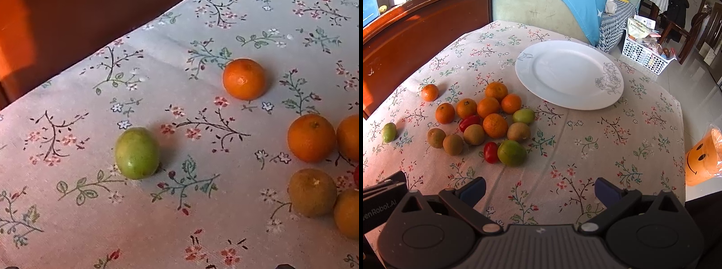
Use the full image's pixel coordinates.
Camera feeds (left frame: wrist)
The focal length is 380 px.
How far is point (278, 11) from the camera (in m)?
0.334
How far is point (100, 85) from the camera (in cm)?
29.3
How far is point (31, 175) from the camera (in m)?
0.246
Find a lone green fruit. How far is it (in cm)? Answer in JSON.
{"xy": [137, 152], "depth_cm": 22.1}
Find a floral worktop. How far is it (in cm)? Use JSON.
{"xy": [97, 233], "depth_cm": 21.4}
